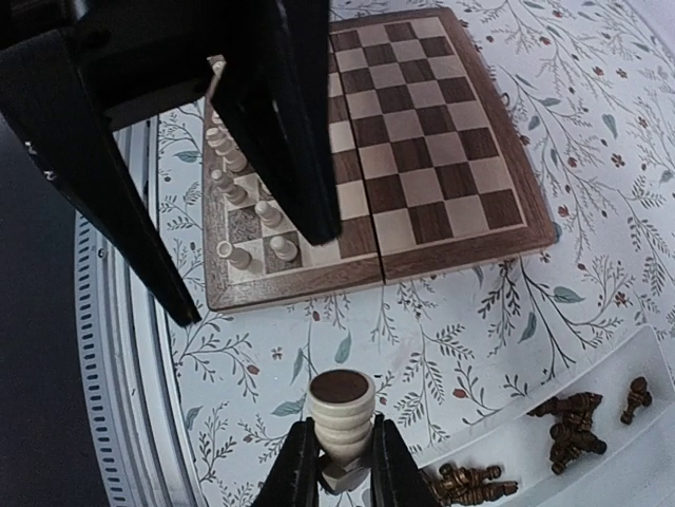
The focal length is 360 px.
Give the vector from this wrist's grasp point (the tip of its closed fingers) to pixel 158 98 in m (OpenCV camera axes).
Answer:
(-0.066, -0.106, 0.016)

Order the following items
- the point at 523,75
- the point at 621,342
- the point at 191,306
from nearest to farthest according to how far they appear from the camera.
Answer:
the point at 191,306 → the point at 621,342 → the point at 523,75

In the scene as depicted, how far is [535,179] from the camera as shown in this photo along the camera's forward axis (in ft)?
0.874

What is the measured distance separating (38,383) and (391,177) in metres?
0.461

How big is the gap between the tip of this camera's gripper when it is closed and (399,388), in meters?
0.184

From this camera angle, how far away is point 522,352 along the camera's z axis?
0.838 ft

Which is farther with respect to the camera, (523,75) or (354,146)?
(523,75)

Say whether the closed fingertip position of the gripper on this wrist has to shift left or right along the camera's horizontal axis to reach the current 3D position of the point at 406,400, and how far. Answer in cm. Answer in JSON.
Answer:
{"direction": "right", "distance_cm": 5.1}

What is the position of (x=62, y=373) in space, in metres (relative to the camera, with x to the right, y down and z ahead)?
(-0.311, 0.137, 0.306)

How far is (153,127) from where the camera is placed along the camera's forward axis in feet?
1.223

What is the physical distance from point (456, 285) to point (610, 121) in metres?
0.260

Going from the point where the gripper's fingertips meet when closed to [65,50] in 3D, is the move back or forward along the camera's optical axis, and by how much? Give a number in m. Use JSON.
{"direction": "back", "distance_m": 0.042}

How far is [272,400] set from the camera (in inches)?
10.79

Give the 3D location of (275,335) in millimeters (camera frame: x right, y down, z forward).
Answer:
(-52, 69, 288)

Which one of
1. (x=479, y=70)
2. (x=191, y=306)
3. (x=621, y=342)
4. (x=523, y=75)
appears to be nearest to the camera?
(x=191, y=306)

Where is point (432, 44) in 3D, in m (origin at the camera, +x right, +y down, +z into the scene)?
(0.095, -0.210, 0.317)

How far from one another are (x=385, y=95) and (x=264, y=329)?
0.759 feet

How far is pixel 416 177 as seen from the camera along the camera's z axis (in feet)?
0.918

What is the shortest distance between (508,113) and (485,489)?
1.102 feet

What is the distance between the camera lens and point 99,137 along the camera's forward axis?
0.061 metres

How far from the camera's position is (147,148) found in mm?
365

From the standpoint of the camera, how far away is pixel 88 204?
0.064 meters

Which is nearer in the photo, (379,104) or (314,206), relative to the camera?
(314,206)

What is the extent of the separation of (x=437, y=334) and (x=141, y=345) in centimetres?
27.0

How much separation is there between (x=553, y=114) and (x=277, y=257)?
30.4 cm

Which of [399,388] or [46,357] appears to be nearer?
[399,388]

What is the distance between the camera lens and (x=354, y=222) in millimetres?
277
